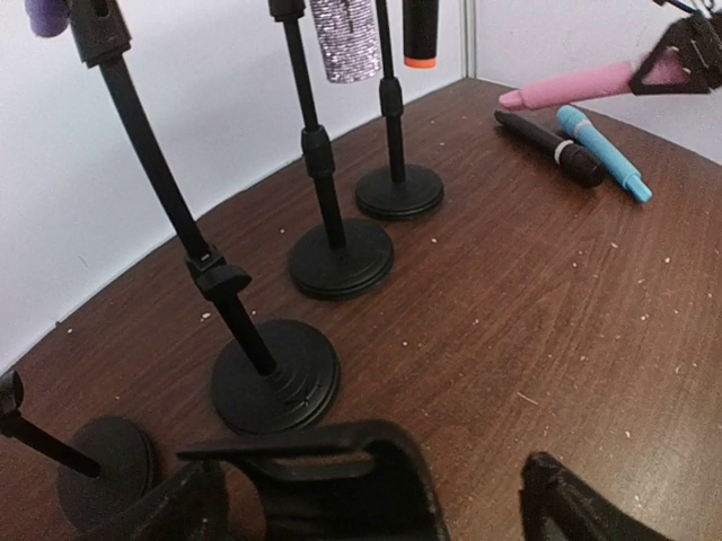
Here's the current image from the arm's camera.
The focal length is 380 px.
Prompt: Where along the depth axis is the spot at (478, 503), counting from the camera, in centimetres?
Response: 21.9 cm.

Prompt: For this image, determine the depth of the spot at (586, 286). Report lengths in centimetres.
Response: Around 33.0 cm.

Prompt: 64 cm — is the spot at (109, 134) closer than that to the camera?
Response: Yes.

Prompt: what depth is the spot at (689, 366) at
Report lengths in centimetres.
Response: Its depth is about 25.1 cm.

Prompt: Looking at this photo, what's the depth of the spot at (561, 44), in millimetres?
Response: 618 mm, roughly.

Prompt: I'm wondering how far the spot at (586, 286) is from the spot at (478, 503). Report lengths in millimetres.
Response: Approximately 227 mm.

